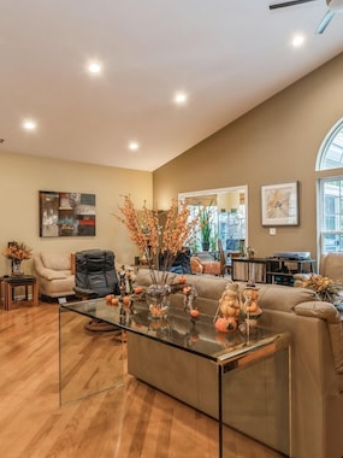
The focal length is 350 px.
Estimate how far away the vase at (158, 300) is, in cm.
250.8
